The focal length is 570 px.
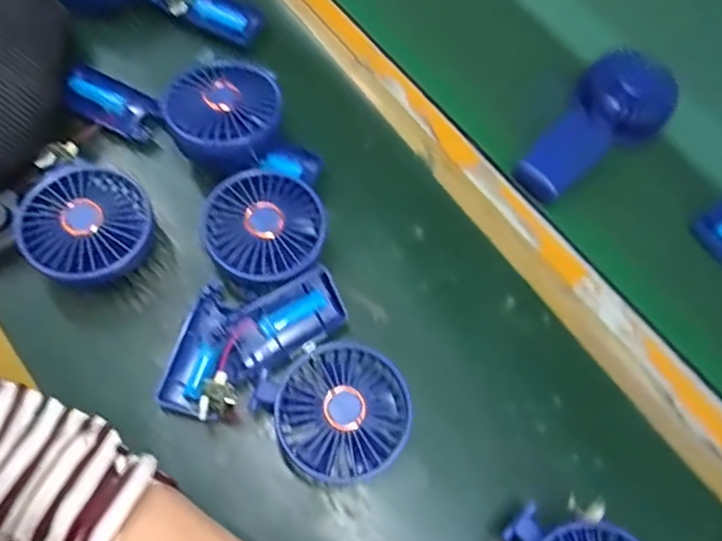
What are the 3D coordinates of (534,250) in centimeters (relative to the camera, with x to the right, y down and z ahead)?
(14.2, -1.7, 46.2)

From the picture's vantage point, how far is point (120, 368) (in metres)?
0.41

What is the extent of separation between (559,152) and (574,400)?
0.23 meters

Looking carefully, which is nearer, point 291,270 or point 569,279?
point 291,270

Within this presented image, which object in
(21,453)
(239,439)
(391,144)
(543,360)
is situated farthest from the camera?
(391,144)

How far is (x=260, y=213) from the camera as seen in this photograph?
1.318ft

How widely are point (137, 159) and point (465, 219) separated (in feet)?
0.91

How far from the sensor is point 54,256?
381mm

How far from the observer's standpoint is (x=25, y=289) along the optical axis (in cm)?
40.7

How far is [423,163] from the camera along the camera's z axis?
494mm

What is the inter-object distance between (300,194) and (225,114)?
3.22 inches

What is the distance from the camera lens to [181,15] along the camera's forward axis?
1.681 ft

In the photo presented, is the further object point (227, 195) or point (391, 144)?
point (391, 144)

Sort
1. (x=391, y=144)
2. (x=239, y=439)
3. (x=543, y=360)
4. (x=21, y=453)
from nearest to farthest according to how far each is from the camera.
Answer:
(x=21, y=453)
(x=239, y=439)
(x=543, y=360)
(x=391, y=144)

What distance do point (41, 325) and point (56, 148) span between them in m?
0.14

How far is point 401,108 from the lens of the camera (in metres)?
0.51

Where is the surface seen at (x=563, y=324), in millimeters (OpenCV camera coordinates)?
(158, 42, 441)

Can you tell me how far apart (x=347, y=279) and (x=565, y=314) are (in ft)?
0.57

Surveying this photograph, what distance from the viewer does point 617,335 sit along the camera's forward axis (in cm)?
43.7

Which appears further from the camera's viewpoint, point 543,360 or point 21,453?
point 543,360

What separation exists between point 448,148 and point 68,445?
1.219 feet

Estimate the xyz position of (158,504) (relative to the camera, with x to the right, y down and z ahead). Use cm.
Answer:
(-10.6, 12.3, 29.7)

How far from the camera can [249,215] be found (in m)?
0.40
